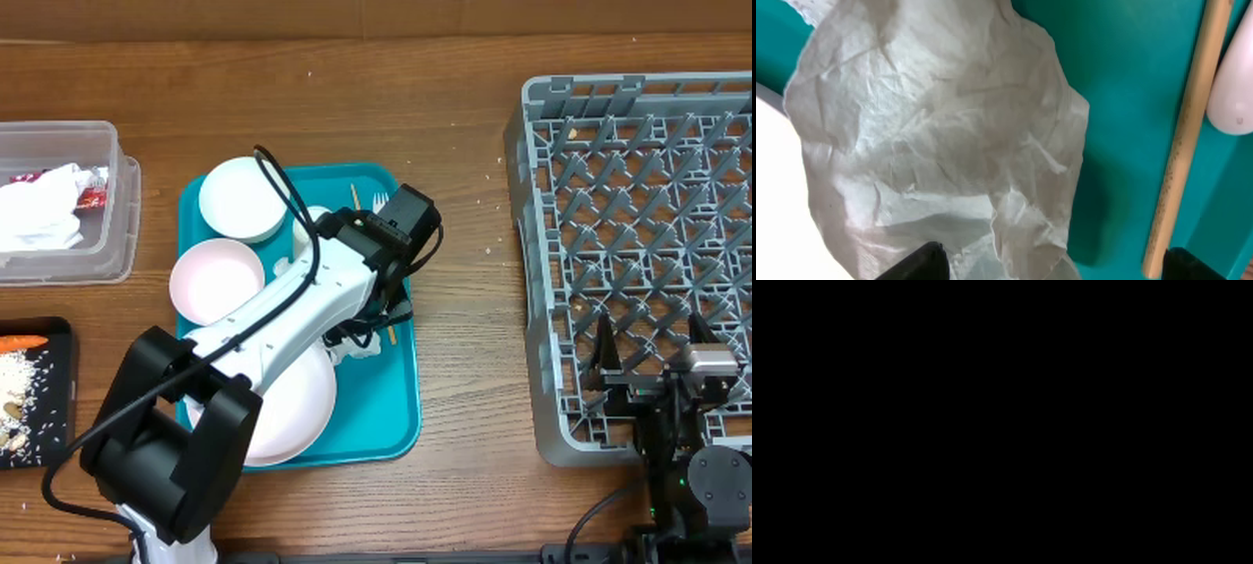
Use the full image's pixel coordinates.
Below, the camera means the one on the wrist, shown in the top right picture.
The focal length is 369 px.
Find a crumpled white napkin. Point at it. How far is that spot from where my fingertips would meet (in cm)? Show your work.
Where the fingertips would meet: pixel (1052, 263), depth ≈ 9.5 cm
Crumpled white napkin: pixel (930, 120), depth ≈ 9.7 cm
Forward = object depth - fingertip depth = 9.7 - 9.5 = 0.2 cm
Right of the fingertips ≈ -3.2 cm
Down from the fingertips ≈ -3.7 cm
Distance = √(forward² + right² + down²) = √(0.2² + (-3.2)² + (-3.7)²) = 4.9 cm
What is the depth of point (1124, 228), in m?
0.143
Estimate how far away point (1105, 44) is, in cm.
12.0
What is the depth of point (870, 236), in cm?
10.5
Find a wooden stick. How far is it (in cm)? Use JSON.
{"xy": [1197, 98], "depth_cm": 12.0}
